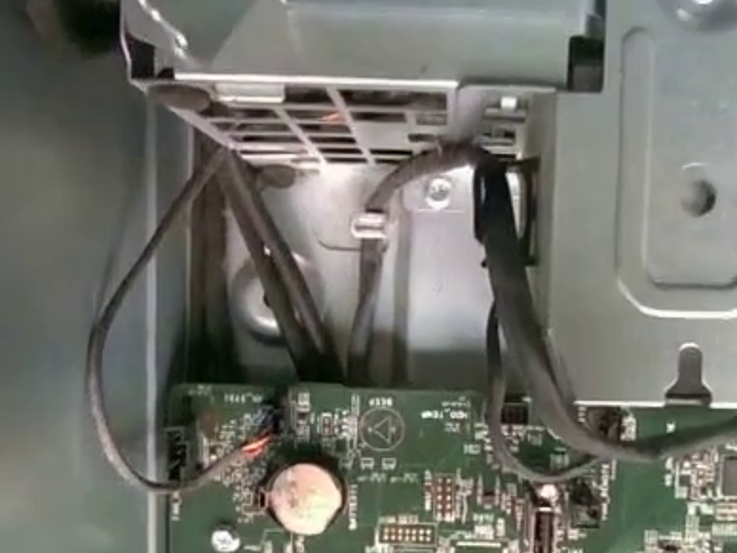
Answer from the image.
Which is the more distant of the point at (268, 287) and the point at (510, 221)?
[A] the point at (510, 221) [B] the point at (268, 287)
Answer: [B]
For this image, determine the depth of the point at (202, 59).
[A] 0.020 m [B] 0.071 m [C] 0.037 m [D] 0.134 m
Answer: [D]
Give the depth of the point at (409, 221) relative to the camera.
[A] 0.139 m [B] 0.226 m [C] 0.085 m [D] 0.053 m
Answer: [B]
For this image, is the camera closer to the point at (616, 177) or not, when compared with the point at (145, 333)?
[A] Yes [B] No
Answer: [A]
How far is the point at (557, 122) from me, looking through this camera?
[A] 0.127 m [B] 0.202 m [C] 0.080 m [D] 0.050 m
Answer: [A]
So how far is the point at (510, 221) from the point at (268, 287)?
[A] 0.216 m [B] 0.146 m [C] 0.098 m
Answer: [C]
